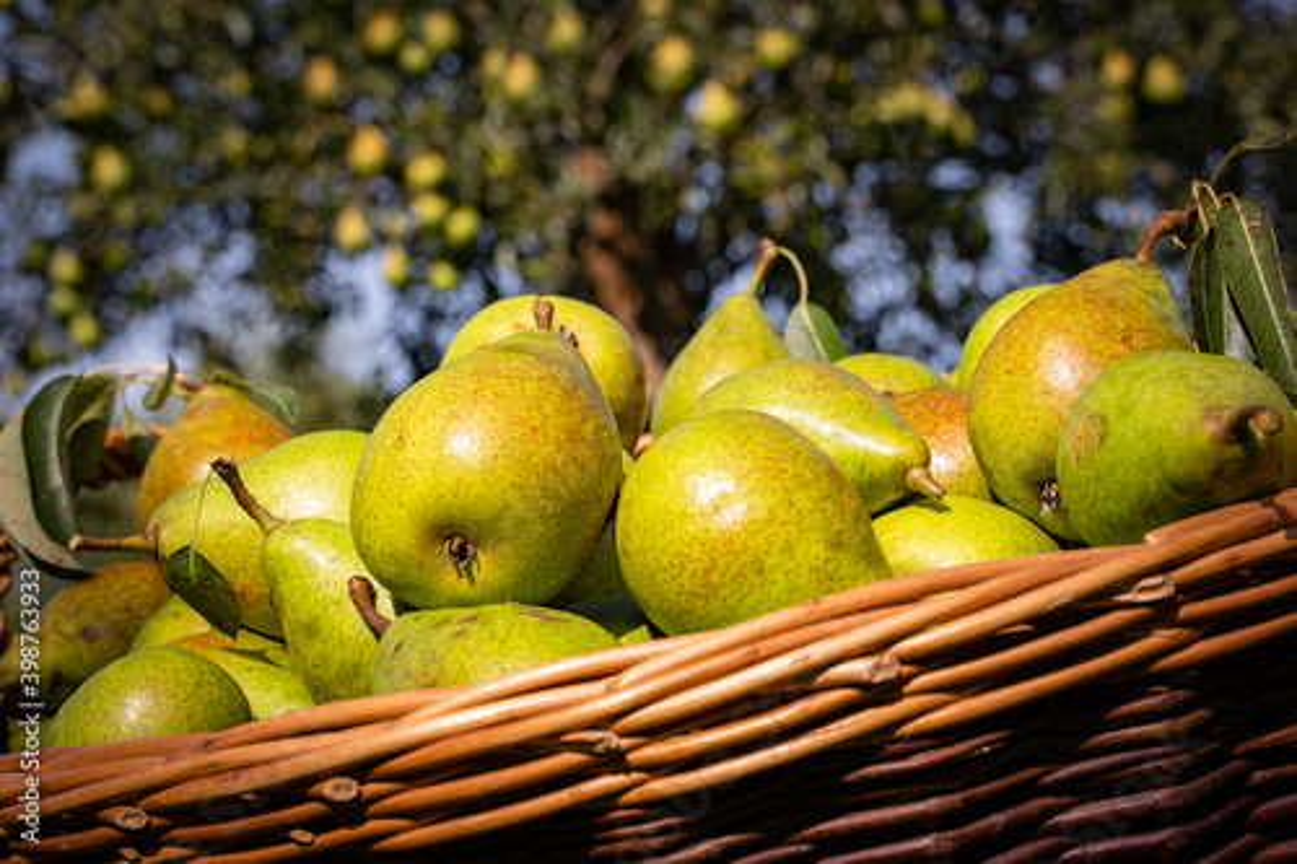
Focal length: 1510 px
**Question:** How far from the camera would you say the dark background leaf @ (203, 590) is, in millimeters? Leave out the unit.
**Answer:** 402

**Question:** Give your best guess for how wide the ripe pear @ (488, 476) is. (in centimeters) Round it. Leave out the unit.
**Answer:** 8

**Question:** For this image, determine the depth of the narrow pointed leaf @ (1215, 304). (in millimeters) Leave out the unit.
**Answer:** 405

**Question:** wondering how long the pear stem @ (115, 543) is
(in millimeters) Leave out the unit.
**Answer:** 26

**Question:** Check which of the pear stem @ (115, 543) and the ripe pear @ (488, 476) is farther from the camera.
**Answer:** pear stem

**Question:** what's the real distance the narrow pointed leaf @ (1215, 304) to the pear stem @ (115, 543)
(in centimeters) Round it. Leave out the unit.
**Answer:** 31

